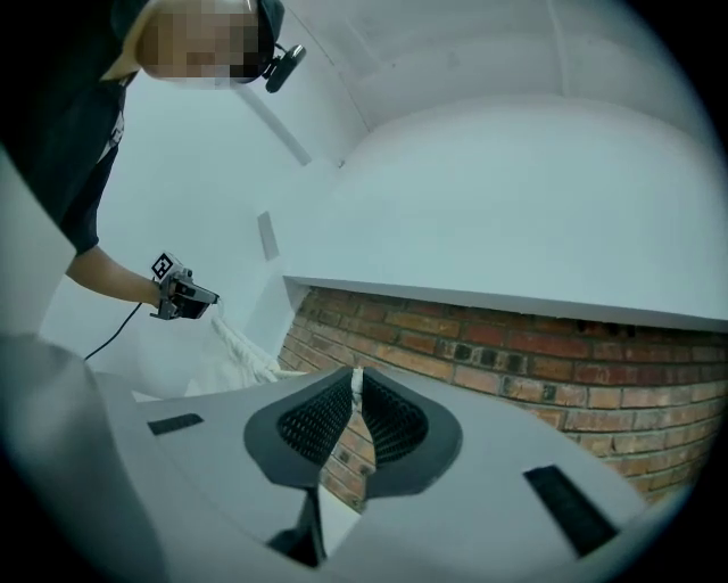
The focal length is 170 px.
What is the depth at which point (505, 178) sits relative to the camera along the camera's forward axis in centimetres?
38.8

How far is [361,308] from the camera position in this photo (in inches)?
25.20

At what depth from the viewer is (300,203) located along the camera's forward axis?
817 millimetres

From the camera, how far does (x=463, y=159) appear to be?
0.520 metres

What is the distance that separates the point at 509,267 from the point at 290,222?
0.864 m

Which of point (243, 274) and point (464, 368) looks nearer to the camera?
point (464, 368)

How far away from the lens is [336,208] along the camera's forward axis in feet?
2.675

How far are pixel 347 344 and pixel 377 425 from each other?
0.527 meters

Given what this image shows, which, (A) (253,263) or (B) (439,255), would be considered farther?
(A) (253,263)

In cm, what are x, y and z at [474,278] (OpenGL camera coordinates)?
(24.6, 1.8, -33.0)

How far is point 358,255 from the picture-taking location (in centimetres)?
55.5

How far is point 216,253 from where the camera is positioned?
0.651 meters

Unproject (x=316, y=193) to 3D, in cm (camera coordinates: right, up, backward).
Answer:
(-24.3, 52.7, -88.5)

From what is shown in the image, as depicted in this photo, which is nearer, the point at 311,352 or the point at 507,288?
the point at 507,288

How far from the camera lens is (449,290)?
357 mm

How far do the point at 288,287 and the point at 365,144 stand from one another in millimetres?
1304

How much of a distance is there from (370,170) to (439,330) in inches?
34.95

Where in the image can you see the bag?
(233, 347)
